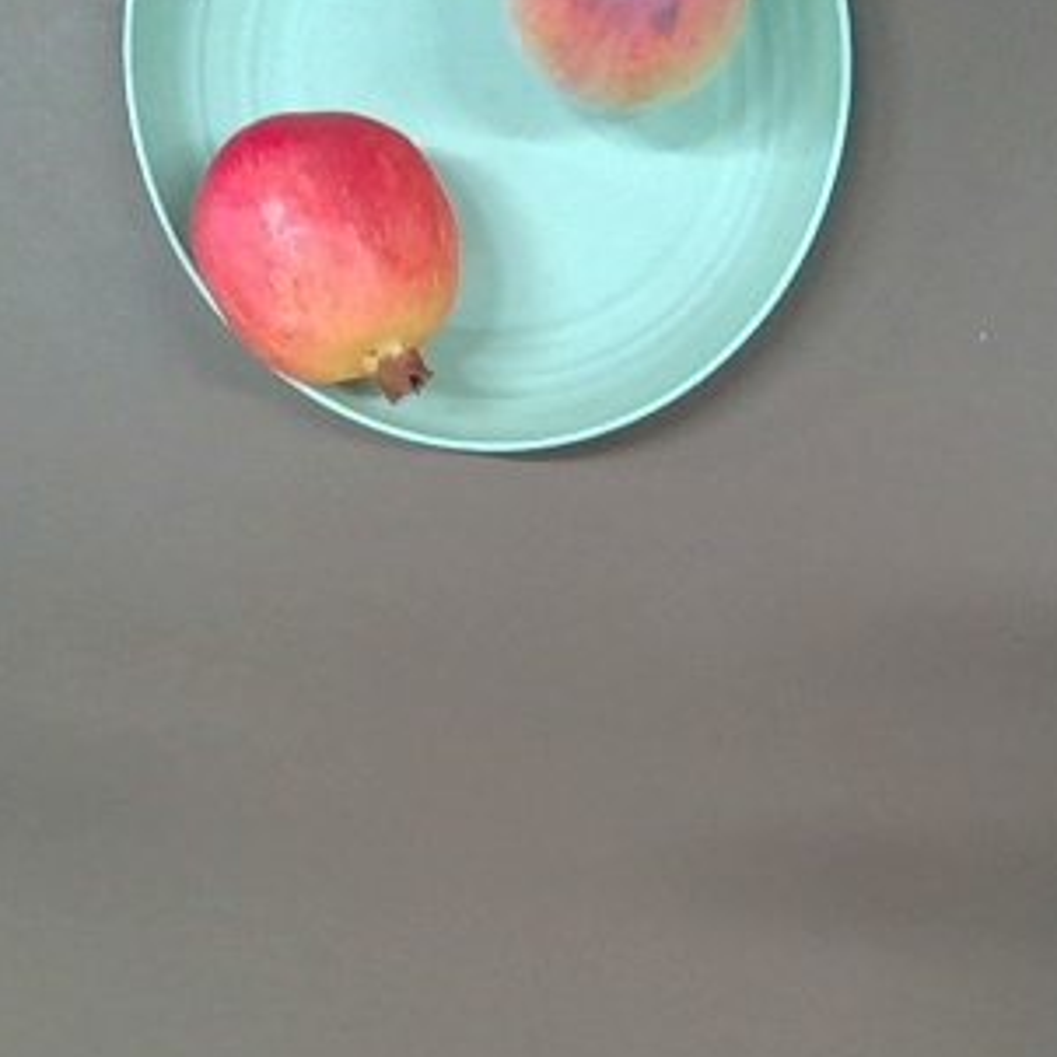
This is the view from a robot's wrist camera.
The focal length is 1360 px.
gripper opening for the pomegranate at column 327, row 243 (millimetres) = 76
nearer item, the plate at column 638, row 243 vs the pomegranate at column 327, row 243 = pomegranate
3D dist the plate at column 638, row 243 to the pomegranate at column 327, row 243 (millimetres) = 112
